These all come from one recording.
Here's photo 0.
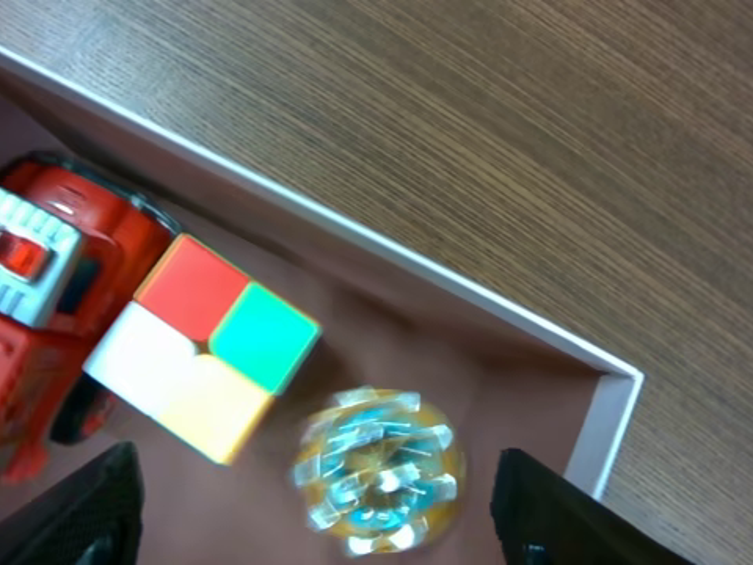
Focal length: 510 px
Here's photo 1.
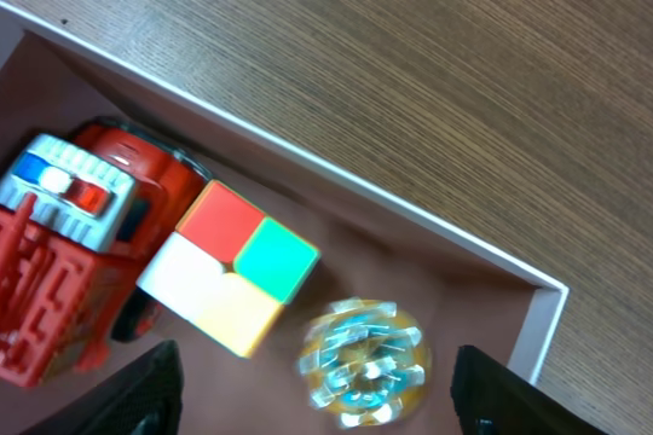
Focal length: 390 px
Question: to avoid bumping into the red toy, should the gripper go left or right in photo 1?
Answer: right

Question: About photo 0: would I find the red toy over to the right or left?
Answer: left

